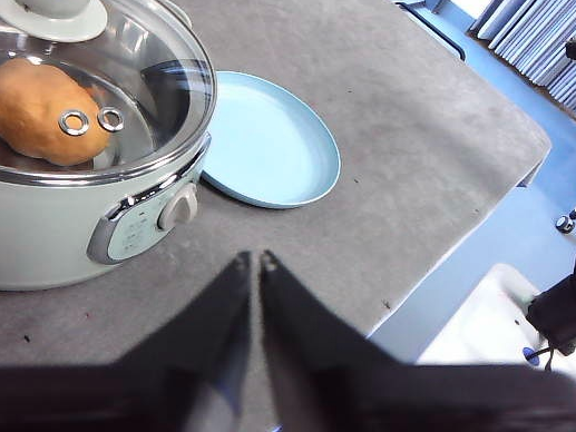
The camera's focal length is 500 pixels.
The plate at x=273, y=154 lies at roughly 22.3 inches from the camera.
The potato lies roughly 11.0 inches from the fingertips.
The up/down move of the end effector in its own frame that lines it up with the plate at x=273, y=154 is 4.5 inches down.
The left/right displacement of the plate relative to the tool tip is 0.8 inches right.
